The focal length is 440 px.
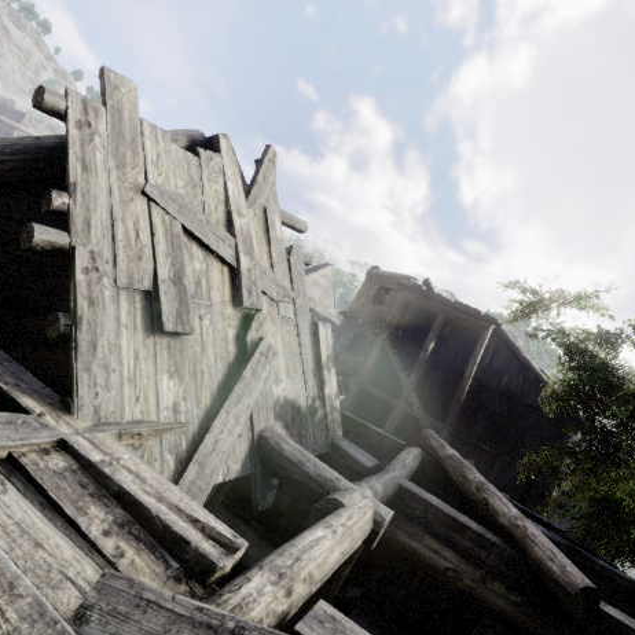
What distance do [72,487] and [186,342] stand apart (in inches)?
80.2

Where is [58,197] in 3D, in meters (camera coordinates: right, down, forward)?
(-2.29, -1.08, 4.22)

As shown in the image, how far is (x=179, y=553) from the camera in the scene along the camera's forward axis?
2.84 meters

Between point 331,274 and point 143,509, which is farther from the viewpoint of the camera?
point 331,274

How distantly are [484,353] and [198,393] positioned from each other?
1952cm

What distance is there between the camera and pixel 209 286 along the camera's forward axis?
543 cm

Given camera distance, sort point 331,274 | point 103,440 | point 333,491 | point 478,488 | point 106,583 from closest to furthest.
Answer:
point 106,583
point 103,440
point 333,491
point 478,488
point 331,274

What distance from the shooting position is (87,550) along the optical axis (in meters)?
2.69

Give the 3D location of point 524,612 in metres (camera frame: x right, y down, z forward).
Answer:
(2.65, 3.77, 5.35)

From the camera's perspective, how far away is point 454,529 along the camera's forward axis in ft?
19.3

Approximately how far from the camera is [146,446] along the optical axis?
13.9 feet

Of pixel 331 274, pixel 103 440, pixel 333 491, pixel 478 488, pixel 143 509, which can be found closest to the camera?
pixel 143 509

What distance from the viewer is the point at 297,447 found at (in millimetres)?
5328

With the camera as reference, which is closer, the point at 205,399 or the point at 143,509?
the point at 143,509

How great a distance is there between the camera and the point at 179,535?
288 cm

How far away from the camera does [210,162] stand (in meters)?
5.99

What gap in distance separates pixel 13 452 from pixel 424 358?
18907 mm

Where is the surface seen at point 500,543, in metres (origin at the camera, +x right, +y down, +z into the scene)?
(2.51, 3.08, 5.74)

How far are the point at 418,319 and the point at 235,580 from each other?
2170 cm

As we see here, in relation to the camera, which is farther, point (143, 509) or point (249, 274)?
point (249, 274)

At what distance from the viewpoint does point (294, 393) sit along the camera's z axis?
20.4ft

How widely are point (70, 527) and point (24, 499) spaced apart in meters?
0.34

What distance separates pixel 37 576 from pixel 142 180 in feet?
12.6
